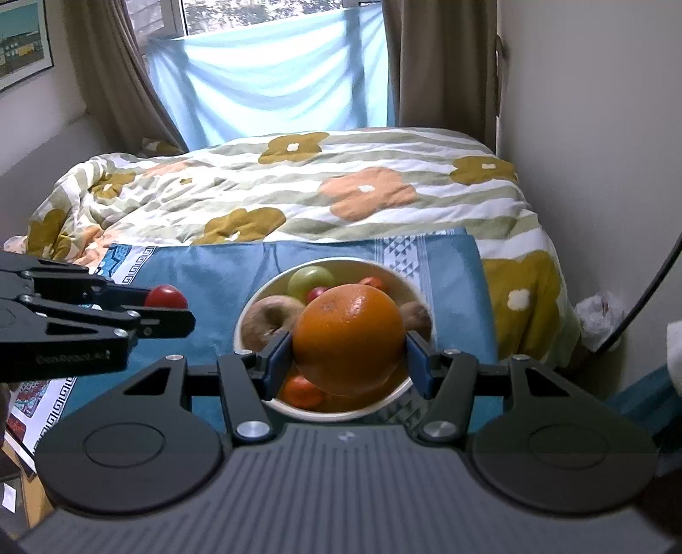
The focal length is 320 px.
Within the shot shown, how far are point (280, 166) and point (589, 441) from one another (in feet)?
3.90

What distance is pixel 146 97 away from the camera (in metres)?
1.33

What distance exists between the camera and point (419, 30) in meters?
1.06

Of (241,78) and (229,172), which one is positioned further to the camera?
(241,78)

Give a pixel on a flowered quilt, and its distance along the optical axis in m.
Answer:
(299, 192), 0.955 m

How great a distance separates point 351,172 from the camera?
3.349ft

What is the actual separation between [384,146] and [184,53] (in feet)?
4.10

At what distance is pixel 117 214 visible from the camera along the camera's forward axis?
1.01 m

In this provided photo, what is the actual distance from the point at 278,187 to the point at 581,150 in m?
0.95

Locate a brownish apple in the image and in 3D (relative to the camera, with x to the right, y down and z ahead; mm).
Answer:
(267,320), at (-72, 52, 284)

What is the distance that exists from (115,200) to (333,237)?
3.215ft

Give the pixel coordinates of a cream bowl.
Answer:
(420, 298)

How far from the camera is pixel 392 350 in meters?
0.13

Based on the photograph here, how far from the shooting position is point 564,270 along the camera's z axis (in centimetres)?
85.9

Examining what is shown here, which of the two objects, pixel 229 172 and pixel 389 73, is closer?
pixel 229 172

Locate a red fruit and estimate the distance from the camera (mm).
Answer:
(166, 297), 179 mm

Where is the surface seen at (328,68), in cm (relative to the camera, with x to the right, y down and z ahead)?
(-8.5, -98.2, 138.0)

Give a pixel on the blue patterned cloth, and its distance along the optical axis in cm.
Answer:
(205, 273), 44.3 cm

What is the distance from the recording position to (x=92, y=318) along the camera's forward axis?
0.12m

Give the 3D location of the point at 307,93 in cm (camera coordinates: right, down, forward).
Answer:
(-19.3, -88.2, 146.6)

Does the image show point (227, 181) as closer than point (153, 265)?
No

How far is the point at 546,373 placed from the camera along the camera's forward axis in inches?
2.94
